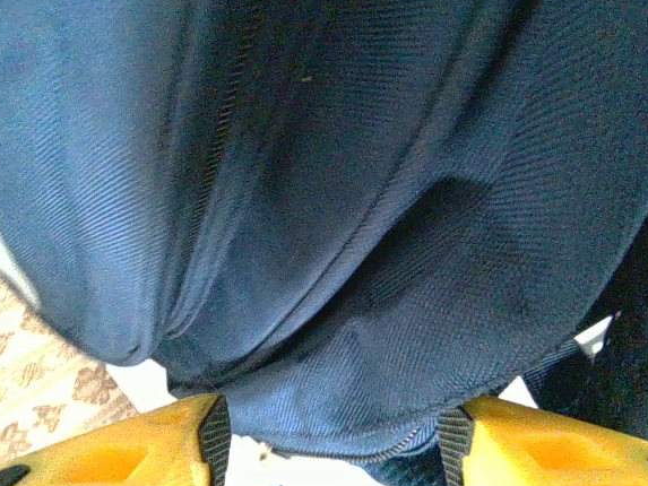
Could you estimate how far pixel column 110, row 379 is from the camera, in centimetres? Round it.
71 centimeters
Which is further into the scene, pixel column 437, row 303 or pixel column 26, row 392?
pixel column 26, row 392
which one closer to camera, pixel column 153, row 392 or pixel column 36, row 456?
pixel column 36, row 456
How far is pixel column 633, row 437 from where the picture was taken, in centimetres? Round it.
7 centimeters
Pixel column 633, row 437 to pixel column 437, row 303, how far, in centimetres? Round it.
4 centimeters
